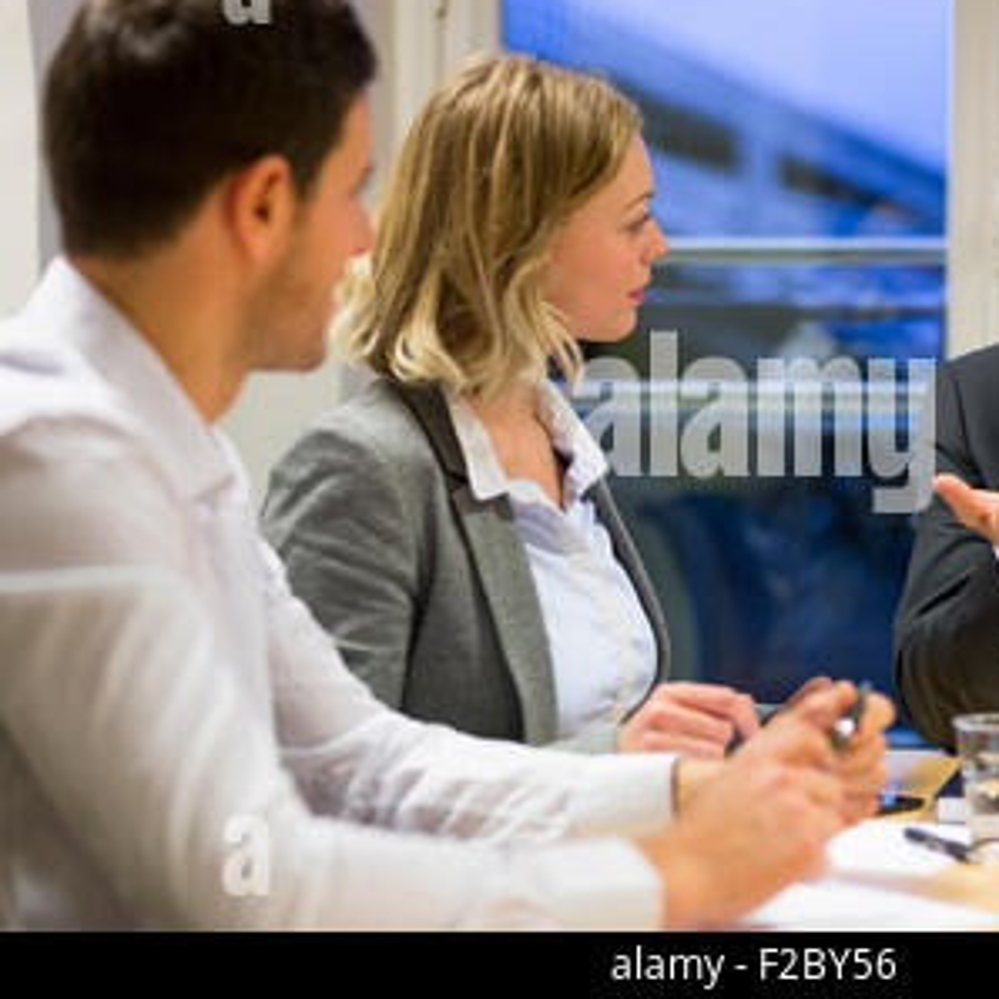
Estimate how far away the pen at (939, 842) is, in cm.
153.7
